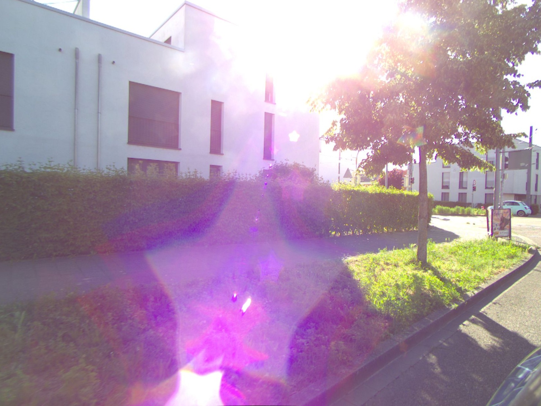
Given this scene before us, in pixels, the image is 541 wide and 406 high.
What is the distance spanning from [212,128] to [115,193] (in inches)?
362

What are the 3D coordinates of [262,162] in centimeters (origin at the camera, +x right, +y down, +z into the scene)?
(-42, -199, 1705)

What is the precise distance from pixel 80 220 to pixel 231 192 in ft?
11.1

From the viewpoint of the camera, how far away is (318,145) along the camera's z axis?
782 inches

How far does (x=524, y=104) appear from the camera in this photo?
5.80 metres

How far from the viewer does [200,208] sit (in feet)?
25.9

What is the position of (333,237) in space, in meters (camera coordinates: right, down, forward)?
(1.91, 1.01, 10.22)

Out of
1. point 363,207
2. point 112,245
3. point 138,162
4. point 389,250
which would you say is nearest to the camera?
point 112,245

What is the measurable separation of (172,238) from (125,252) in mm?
1122

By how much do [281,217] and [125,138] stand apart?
7179 millimetres

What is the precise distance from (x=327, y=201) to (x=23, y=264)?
25.9 feet

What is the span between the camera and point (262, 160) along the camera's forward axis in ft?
55.9

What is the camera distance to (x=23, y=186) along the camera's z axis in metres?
5.68

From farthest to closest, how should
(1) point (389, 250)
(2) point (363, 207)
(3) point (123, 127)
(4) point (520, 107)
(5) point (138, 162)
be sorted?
(5) point (138, 162) → (3) point (123, 127) → (2) point (363, 207) → (1) point (389, 250) → (4) point (520, 107)

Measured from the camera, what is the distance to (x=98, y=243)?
22.2 ft

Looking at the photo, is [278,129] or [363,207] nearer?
[363,207]

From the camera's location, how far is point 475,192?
1811 inches

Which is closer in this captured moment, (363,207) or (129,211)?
(129,211)

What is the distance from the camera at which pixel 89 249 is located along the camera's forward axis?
662cm

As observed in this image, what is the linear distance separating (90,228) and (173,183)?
1.91 metres

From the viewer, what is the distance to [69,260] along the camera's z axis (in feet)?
19.1

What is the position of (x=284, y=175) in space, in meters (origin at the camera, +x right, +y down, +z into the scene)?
(0.52, -0.97, 12.15)

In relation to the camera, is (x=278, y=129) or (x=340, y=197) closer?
(x=340, y=197)
